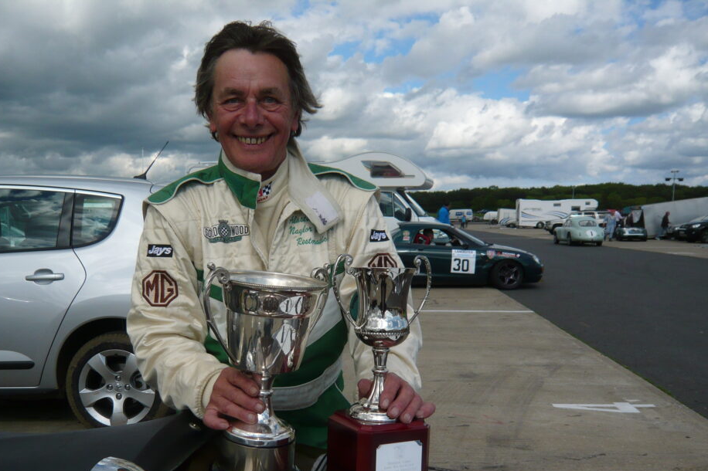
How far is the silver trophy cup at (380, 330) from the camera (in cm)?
127.0
